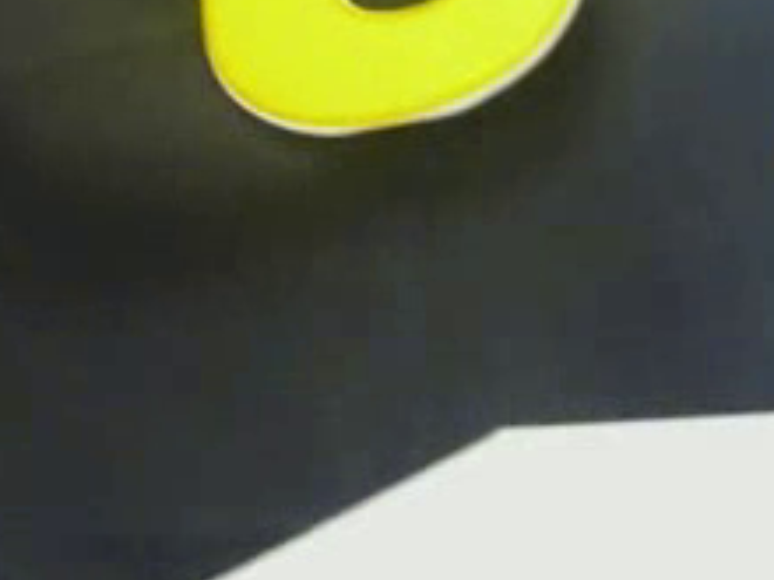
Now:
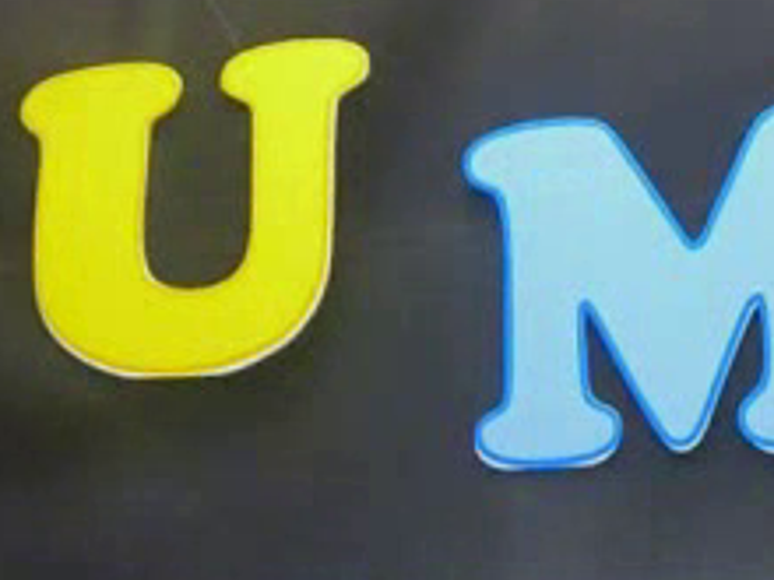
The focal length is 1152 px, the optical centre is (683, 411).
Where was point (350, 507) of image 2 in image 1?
[637, 282]
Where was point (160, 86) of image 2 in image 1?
out of view
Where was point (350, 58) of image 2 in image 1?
out of view
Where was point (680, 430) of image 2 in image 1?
out of view
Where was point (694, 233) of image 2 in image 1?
out of view
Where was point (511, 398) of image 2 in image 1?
out of view
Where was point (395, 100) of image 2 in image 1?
out of view
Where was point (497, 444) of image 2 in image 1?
out of view
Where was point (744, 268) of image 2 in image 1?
out of view
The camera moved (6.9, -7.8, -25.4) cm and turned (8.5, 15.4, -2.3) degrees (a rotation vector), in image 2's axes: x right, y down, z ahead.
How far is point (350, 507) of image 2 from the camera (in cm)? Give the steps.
In image 1: (637, 282)
Lens distortion: too large to triangulate
Depth ≈ 85.8 cm
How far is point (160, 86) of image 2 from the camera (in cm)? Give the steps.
In image 1: out of view, so can't triangulate
Depth ≈ 88.9 cm
